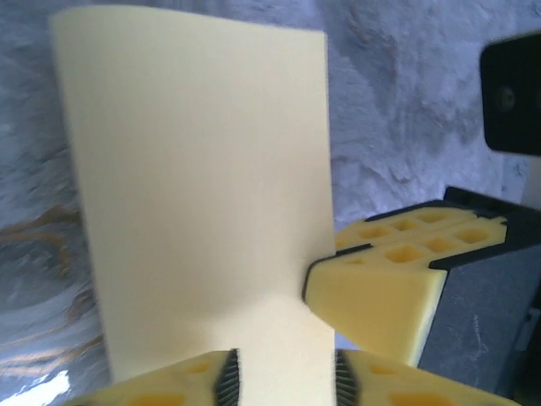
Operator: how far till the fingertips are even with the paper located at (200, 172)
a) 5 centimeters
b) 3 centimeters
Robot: b
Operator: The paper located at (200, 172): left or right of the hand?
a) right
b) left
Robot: b
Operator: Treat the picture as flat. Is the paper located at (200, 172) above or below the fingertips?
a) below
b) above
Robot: b
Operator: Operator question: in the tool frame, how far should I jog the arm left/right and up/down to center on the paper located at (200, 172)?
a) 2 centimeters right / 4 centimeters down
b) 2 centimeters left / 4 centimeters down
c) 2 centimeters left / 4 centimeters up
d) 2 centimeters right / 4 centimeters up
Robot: c
